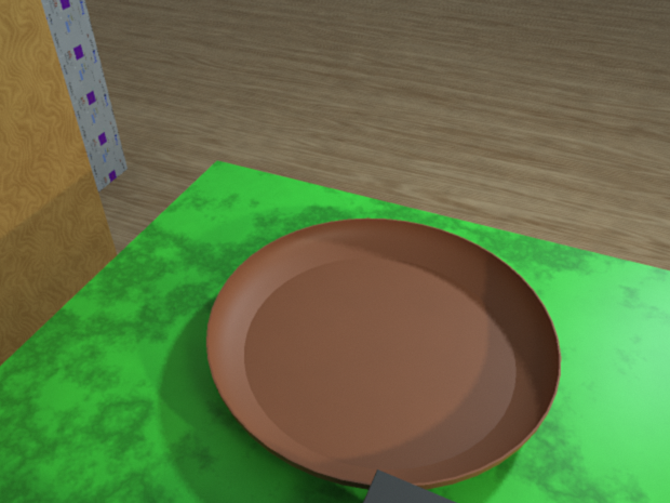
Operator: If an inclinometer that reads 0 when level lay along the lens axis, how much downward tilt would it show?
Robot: about 40°
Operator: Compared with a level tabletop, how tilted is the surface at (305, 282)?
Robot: about 0°
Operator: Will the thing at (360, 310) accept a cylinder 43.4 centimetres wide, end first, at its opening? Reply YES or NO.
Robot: NO
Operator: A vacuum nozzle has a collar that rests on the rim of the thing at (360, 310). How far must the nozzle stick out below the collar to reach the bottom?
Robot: about 2.6 centimetres
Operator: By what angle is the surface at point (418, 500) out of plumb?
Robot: about 90°
